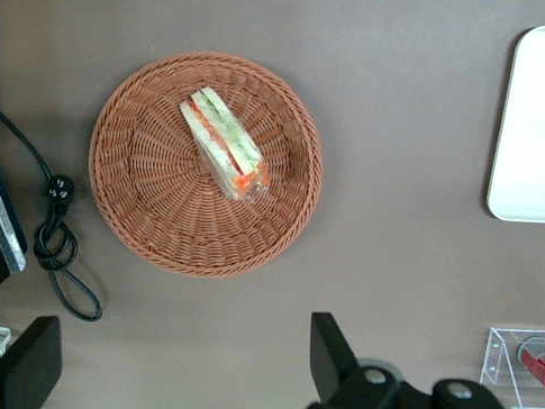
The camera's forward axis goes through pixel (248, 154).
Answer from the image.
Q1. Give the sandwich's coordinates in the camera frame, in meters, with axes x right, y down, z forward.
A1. (-0.026, -0.012, 0.496)

